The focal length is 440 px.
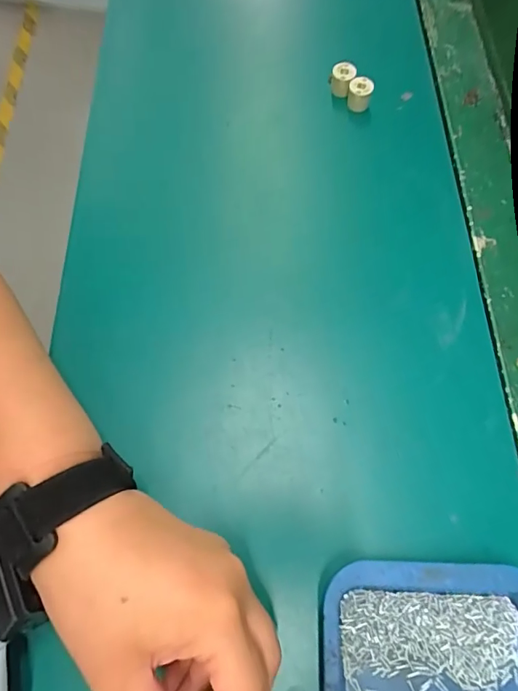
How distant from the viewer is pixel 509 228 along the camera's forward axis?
0.330m

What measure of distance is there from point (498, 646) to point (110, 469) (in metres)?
0.223

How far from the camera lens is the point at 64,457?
0.208 m

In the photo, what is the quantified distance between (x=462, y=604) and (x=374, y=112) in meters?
0.366

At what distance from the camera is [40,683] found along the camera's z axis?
23.3 centimetres

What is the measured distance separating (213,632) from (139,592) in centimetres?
3.4

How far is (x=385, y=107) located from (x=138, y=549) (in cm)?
38.4

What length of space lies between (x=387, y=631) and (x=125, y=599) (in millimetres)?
142

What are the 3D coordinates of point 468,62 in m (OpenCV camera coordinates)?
(0.187, -0.253, 0.396)

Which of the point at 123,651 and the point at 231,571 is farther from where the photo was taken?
the point at 231,571

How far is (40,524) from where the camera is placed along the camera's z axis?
0.190 m

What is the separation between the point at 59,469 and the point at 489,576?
223 millimetres

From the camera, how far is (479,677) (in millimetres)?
230

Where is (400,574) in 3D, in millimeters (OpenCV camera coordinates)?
(74, 119, 231)

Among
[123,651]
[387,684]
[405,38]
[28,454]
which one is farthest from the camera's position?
[405,38]

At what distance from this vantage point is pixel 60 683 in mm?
233

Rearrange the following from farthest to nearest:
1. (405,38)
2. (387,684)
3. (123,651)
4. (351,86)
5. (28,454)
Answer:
(405,38), (351,86), (387,684), (28,454), (123,651)

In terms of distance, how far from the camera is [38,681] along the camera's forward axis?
0.764 feet

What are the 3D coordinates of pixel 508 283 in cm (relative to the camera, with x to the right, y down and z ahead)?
(17.8, -4.5, 31.8)

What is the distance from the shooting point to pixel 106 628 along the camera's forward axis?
0.590 ft

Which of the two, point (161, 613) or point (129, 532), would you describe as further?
point (129, 532)

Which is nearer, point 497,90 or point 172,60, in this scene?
point 172,60

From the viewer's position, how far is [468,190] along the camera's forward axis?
0.343 meters
